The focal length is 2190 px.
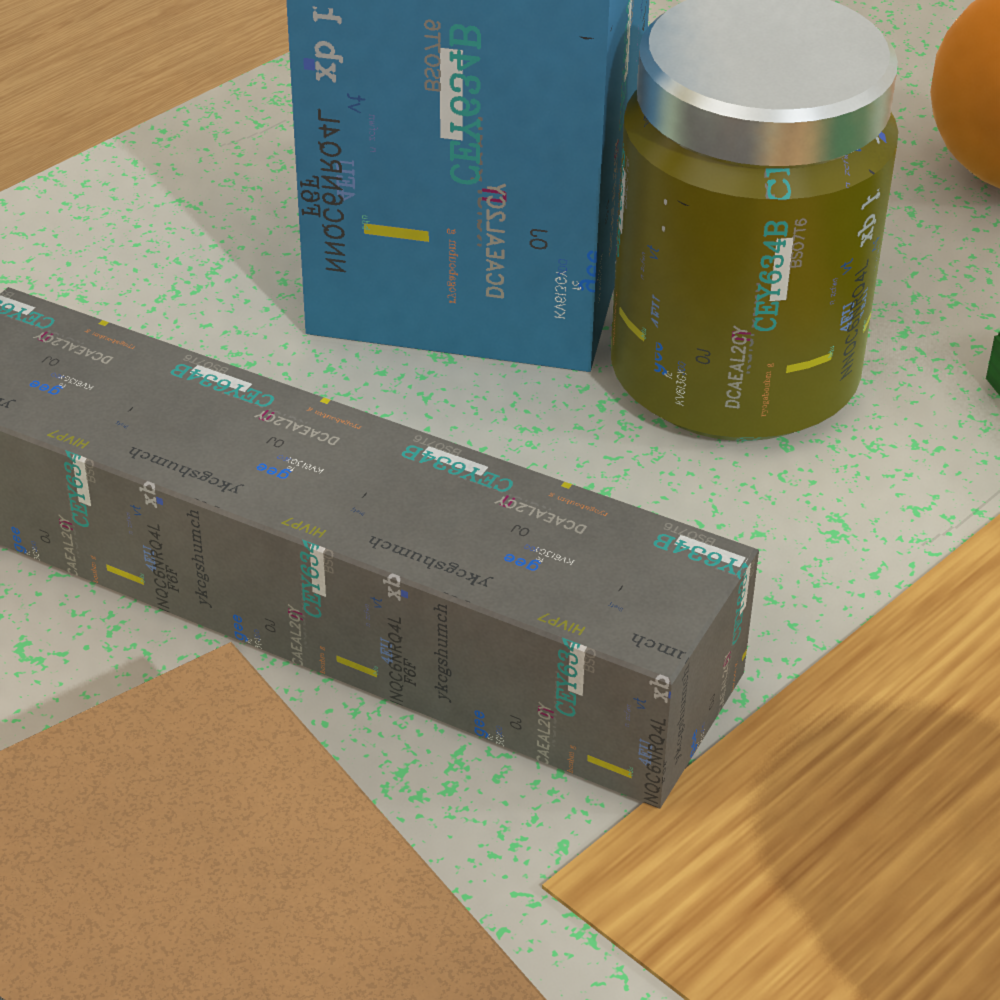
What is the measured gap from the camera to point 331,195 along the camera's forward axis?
21.00 inches

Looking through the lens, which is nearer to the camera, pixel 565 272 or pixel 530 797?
pixel 530 797

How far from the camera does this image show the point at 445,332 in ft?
1.817

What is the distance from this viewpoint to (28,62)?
2.188 meters

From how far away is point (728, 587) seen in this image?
0.439 meters

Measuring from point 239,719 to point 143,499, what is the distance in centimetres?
7.0

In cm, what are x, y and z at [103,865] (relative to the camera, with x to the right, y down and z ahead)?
(-7.0, 6.5, 38.7)

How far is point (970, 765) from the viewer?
454 mm

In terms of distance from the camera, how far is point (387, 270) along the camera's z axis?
54.5cm

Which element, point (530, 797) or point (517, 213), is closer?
point (530, 797)

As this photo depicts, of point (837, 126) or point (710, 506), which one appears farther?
point (710, 506)

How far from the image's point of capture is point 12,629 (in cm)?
48.2

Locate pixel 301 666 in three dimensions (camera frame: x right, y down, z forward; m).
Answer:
(-0.043, 0.036, 0.475)

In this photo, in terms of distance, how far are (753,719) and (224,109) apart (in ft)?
0.916

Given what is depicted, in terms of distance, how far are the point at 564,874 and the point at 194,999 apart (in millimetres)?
92

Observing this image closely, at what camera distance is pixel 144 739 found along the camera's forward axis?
16.13 inches

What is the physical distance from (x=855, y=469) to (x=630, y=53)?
117 millimetres
